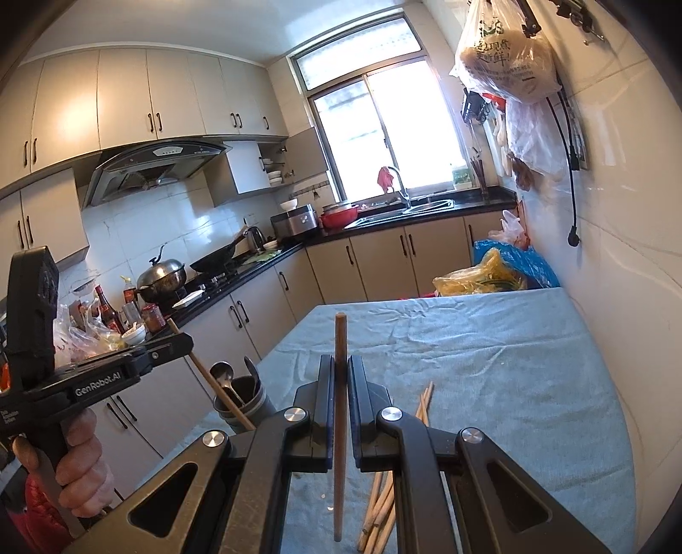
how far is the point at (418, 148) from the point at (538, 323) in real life 1852 mm
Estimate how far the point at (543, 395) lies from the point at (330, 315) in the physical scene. 557 mm
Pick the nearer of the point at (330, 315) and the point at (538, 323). the point at (538, 323)
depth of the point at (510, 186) 1177 mm
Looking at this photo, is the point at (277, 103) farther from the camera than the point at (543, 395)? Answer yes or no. yes
